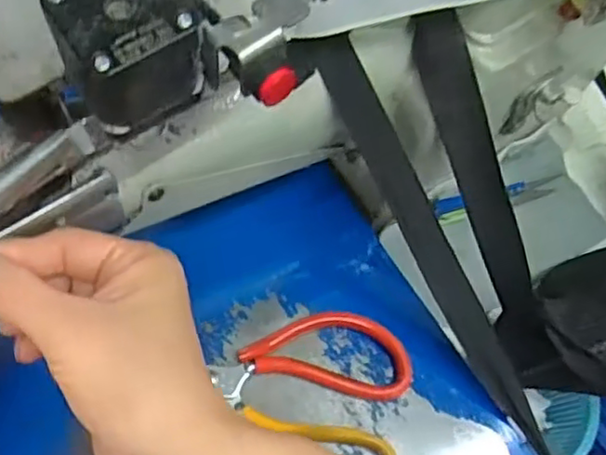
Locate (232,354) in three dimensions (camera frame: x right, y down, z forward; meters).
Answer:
(-0.046, 0.082, 0.397)

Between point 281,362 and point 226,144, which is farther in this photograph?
point 281,362

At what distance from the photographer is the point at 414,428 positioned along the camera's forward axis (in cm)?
39.2

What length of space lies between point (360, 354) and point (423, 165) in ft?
0.400

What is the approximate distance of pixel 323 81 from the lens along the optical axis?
0.340 metres

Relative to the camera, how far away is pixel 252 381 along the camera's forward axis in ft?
1.278

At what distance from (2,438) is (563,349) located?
34.3 cm

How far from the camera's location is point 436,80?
36.3 centimetres

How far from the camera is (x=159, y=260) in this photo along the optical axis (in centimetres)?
28.0

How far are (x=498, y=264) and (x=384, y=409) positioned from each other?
0.367 feet

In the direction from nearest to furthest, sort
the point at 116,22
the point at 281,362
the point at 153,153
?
the point at 116,22
the point at 153,153
the point at 281,362

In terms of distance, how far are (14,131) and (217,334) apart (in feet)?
0.587

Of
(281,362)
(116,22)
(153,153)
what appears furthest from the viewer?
(281,362)

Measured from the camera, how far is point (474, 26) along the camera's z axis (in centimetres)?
34.5

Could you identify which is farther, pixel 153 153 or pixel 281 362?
pixel 281 362

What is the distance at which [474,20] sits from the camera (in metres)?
0.344

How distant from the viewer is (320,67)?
33.7 cm

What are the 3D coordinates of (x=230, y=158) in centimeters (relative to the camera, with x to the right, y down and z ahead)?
(-4.0, -3.4, 34.0)

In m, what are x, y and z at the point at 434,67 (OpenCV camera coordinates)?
(0.066, -0.081, 0.361)

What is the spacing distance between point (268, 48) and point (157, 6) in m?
0.042

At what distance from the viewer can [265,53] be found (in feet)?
0.784

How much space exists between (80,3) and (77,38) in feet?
0.043
